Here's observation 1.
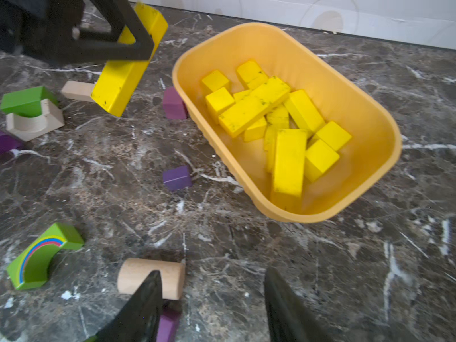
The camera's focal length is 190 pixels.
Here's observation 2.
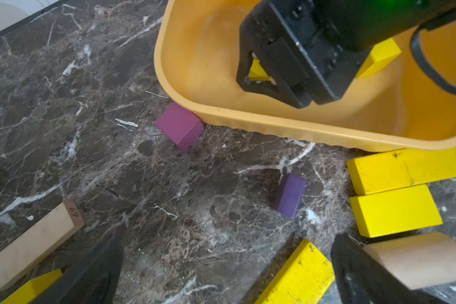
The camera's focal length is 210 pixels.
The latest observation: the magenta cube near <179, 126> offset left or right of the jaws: left: 4.2 cm
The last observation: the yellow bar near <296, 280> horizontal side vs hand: right
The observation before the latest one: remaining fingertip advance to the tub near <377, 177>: 8.7 cm
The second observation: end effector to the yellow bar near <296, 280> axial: 3.2 cm
